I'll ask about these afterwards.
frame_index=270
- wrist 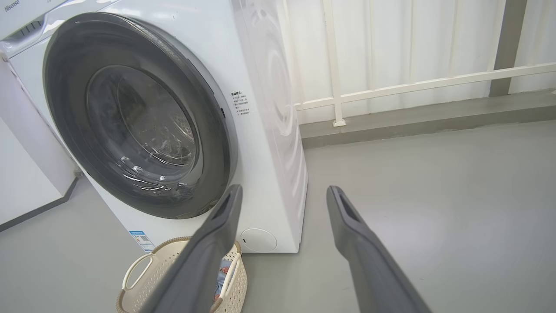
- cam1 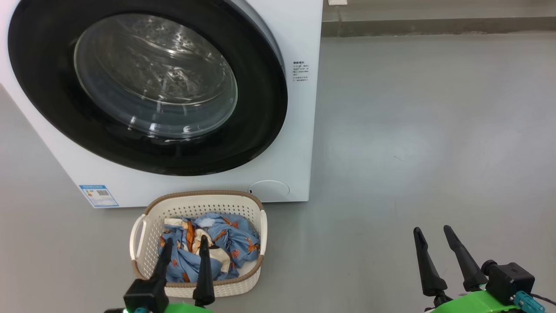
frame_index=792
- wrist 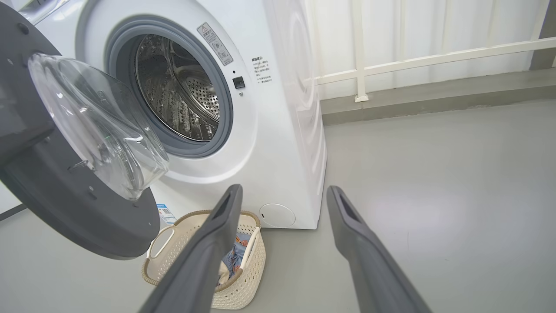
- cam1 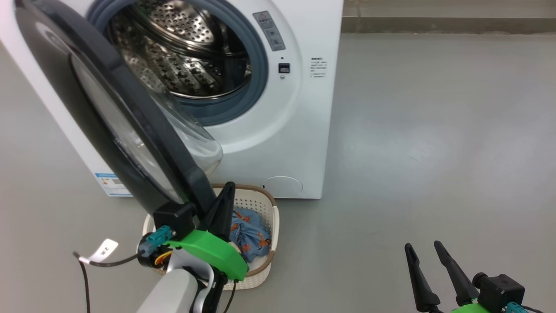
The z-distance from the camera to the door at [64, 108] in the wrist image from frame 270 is 0.472 m.
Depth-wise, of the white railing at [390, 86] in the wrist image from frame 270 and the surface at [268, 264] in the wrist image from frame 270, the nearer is the surface at [268, 264] in the wrist image from frame 270.
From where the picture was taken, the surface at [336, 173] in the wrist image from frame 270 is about 0.908 m away.
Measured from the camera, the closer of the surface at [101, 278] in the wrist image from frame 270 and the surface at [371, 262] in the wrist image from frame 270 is the surface at [371, 262] in the wrist image from frame 270.
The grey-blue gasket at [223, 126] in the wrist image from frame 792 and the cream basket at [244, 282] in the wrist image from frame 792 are 0.326 m apart.
